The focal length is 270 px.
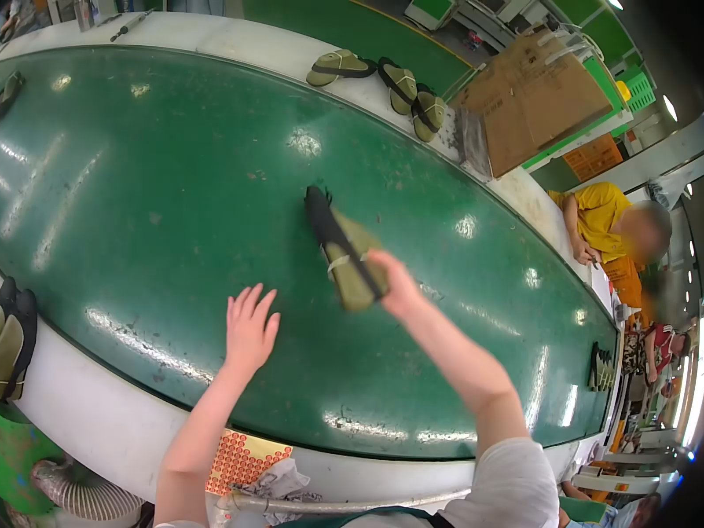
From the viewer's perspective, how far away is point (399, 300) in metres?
0.418

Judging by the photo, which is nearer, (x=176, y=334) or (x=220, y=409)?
(x=220, y=409)

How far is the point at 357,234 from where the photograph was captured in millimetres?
451

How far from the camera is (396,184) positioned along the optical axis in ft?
2.218

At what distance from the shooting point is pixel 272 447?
0.380m

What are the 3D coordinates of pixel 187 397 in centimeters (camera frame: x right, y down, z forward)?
(-29.9, 25.1, 38.7)

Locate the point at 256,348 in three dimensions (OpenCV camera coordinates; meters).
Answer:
(-0.154, 0.139, 0.404)

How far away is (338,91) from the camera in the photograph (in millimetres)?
661

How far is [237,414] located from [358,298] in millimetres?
321

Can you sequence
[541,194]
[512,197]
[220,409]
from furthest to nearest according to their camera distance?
[541,194], [512,197], [220,409]

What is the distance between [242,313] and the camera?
425mm

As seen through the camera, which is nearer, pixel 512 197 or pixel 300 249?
pixel 300 249

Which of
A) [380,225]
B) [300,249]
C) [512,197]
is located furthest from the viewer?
[512,197]

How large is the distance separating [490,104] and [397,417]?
1.068 meters

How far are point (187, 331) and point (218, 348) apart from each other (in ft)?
0.222

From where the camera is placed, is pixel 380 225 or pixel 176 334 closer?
pixel 176 334

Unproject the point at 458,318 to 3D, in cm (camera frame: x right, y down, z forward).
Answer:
(28.4, 14.2, 66.5)

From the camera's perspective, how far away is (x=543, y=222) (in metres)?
0.892

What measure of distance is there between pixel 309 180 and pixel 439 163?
0.431 meters

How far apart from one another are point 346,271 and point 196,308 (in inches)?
11.09

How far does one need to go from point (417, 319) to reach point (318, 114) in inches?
22.70

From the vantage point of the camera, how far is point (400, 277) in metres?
0.424

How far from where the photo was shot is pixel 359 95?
658 mm
